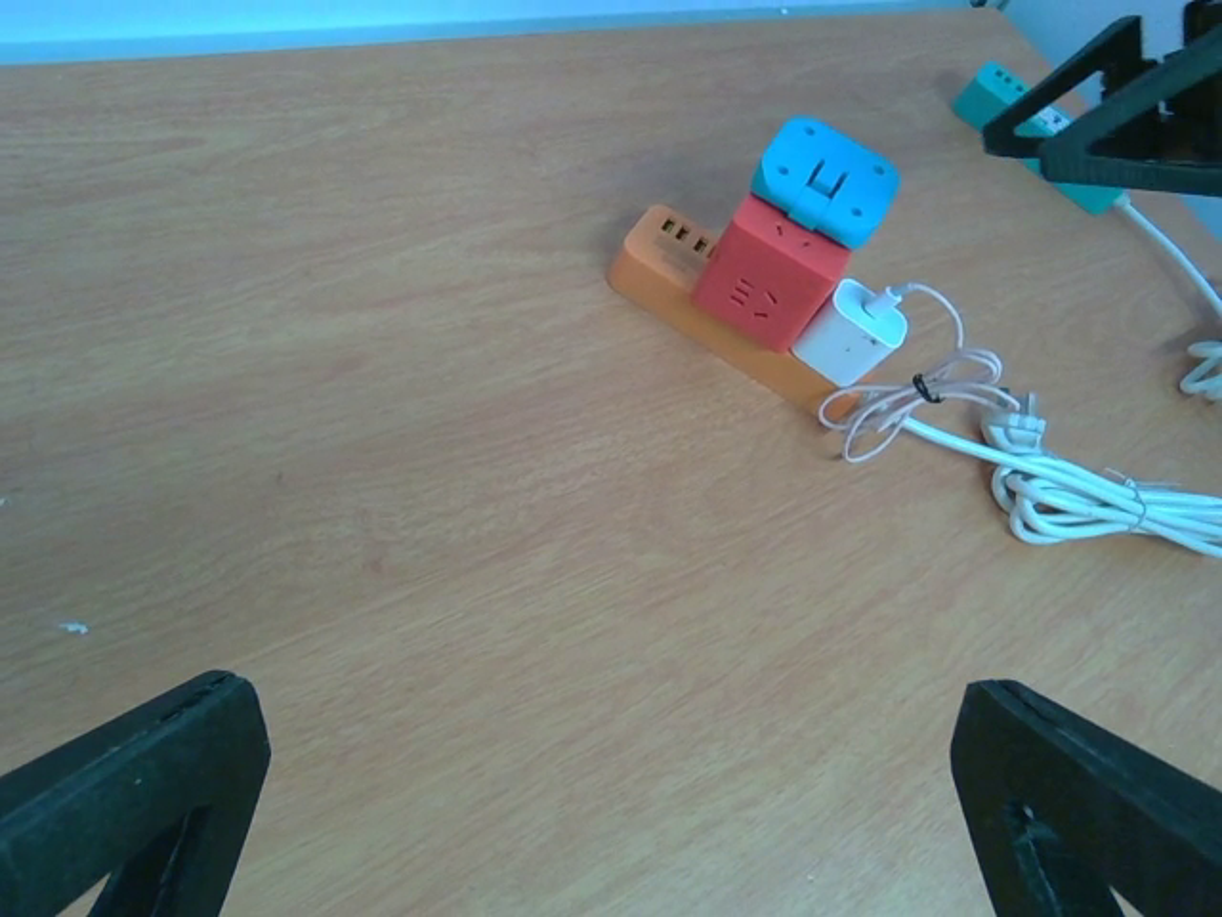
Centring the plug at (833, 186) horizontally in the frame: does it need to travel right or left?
Left.
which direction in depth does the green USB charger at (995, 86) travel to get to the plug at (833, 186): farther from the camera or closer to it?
Closer.
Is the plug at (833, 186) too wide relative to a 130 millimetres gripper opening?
No.
